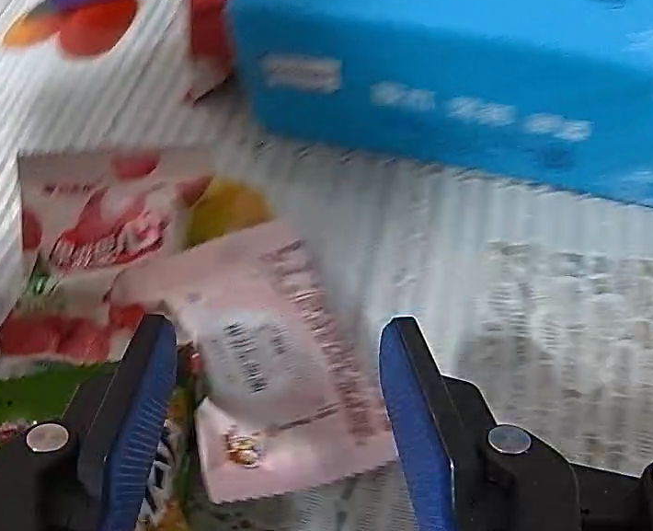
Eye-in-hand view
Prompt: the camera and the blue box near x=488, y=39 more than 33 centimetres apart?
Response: No.

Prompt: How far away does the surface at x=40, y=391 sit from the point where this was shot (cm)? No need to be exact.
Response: About 11 centimetres from the camera.

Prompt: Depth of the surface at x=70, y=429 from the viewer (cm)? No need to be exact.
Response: The camera is 8 centimetres from the surface at x=70, y=429.

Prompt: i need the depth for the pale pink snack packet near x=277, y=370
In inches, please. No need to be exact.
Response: 5 inches from the camera.

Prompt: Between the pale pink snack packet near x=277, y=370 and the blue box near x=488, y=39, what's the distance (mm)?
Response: I get 99 millimetres.

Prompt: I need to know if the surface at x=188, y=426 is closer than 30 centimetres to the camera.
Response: Yes.

